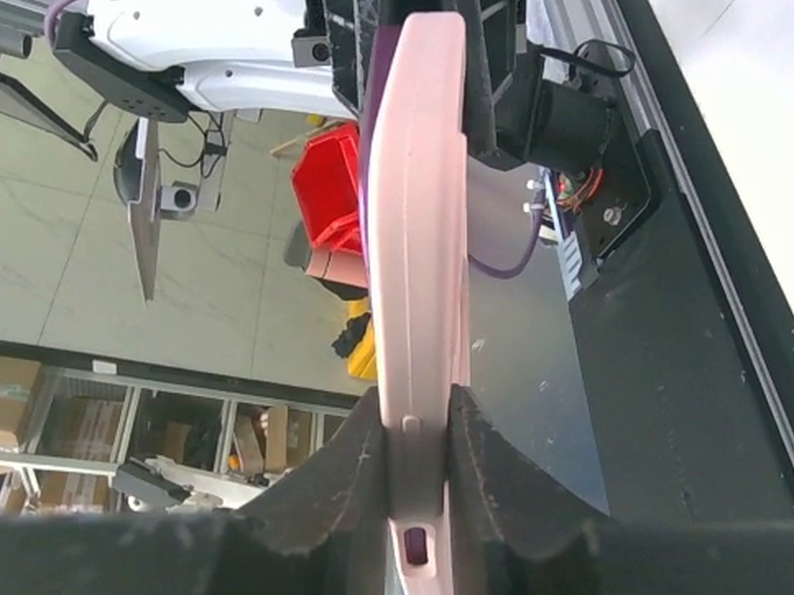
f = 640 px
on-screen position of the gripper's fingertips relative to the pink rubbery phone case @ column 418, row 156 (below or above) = below
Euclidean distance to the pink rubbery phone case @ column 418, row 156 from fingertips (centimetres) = 7.3
